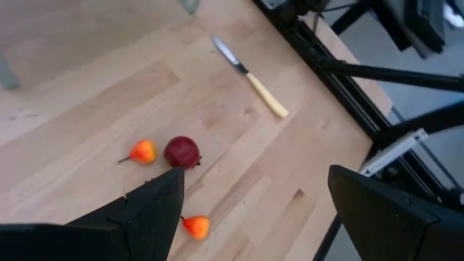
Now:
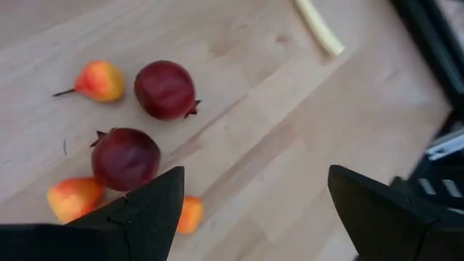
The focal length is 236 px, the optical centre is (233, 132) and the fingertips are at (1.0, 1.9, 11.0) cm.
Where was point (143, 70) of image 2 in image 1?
[169, 143]
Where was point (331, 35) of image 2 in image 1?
[279, 104]
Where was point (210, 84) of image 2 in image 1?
[206, 145]
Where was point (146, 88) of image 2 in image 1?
[172, 153]
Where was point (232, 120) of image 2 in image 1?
[221, 166]
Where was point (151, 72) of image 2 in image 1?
[174, 144]
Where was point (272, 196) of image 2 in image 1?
[252, 214]
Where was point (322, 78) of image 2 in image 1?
[277, 132]
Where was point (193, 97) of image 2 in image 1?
[198, 155]
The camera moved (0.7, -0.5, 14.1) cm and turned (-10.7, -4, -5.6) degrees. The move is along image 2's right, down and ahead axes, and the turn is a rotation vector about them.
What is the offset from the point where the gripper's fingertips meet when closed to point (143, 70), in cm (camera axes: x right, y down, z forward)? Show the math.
Match in image 1: (169, 143)
Lens distortion: small
With the camera's turn undone = (169, 143) rotated by (10.7, 4, 5.6) degrees = (187, 93)
Disparity in x = 187 - 143 = 44 px
Pixels from centre = 187 - 233 = -46 px
Depth = (focal length * move right - pixels from centre * move ahead) / disparity = (236 * 0.7 - (-46) * 14.1) / 44 = (165.2 - (-648.6)) / 44 = 813.8 / 44 = 18.5 cm
Right of the camera ≈ -7.2 cm
Down from the camera ≈ -4.9 cm
Offset = (right, down, depth) - fingertips = (-7.2, -4.9, 18.5) - (1.0, 1.9, 11.0) = (-8.2, -6.8, 7.5) cm
Between the fingers? no
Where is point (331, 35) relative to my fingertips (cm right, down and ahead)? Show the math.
Match in image 1: (279, 104)
Lens distortion: small
With the camera's turn undone = (279, 104) rotated by (10.7, 4, 5.6) degrees = (303, 63)
Disparity in x = 303 - 331 = -28 px
Pixels from centre = 303 - 233 = 70 px
Depth = (focal length * move right - pixels from centre * move ahead) / disparity = (236 * 0.7 - 70 * 14.1) / (-28) = (165.2 - 987) / (-28) = -821.8 / (-28) = 29.3 cm
Right of the camera = (x - centre x) * depth / focal length = (331 - 233) * 29.3 / 236 = 12.2 cm
Down from the camera = (y - centre y) * depth / focal length = (35 - 132) * 29.3 / 236 = -12.0 cm
Offset = (right, down, depth) - fingertips = (12.2, -12.0, 29.3) - (1.0, 1.9, 11.0) = (11.2, -13.9, 18.3) cm
Between the fingers? no
